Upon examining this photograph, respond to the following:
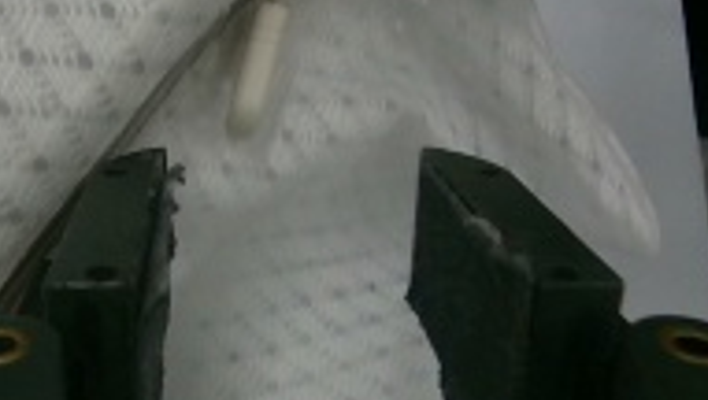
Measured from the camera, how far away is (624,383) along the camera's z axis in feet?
0.239

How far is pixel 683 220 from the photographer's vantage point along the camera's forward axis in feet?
0.690

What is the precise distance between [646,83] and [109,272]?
200 millimetres

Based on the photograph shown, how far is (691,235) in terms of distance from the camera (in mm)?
209

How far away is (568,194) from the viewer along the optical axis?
0.545 ft

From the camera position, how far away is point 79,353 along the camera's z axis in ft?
0.233

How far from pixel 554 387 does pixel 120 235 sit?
1.74 inches

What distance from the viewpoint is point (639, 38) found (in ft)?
0.826

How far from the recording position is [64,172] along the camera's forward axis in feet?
0.332

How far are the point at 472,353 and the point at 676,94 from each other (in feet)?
0.586

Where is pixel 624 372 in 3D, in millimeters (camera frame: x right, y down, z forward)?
(23, 15, 73)

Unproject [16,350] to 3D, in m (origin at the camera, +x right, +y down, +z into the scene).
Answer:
(-0.029, 0.013, 0.067)

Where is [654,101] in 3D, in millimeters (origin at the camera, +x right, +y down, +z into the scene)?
(81, -28, 235)

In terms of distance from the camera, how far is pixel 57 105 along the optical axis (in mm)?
111

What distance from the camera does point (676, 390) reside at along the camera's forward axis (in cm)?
6.9
